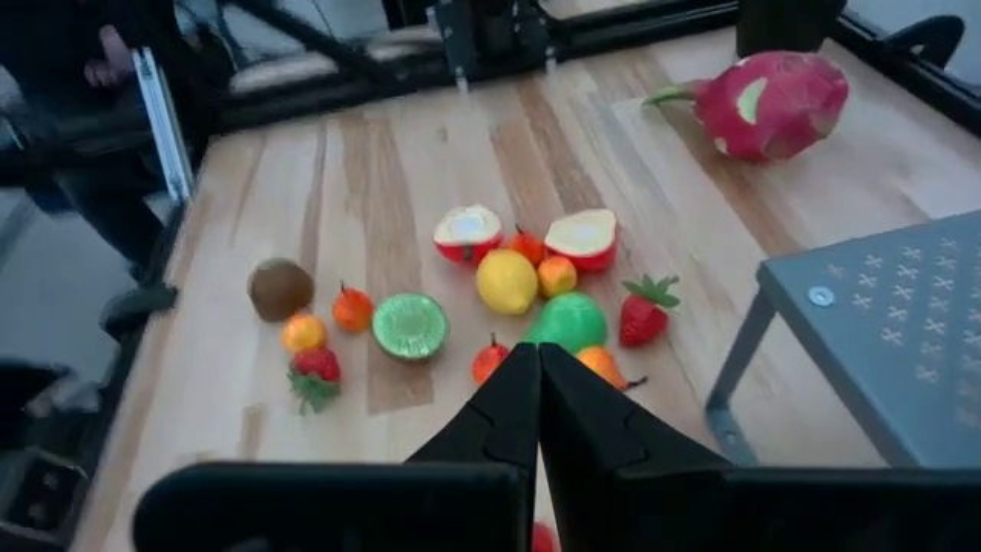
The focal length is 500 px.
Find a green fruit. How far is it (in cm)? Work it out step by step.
Pixel: (570, 322)
Edges: (539, 313), (606, 331)
Size in pixels = √((606 − 539)² + (331 − 313)²) = 69 px
Actual size ≈ 4.6 cm
Depth = focal length × actual size / size in pixels = 500 × 4.6 / 69 = 33.3 cm
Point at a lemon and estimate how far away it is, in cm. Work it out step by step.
Pixel: (506, 270)
Edges: (507, 250), (507, 313)
Size in pixels = 313 − 250 = 63 px
Actual size ≈ 4.5 cm
Depth = focal length × actual size / size in pixels = 500 × 4.5 / 63 = 35.7 cm
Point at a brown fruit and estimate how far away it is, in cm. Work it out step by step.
Pixel: (281, 282)
Edges: (253, 304), (305, 271)
Size in pixels = √((305 − 253)² + (304 − 271)²) = 62 px
Actual size ≈ 4.5 cm
Depth = focal length × actual size / size in pixels = 500 × 4.5 / 62 = 36.3 cm
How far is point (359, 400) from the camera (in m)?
0.340
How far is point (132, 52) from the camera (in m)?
0.507
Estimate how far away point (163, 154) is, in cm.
51.3
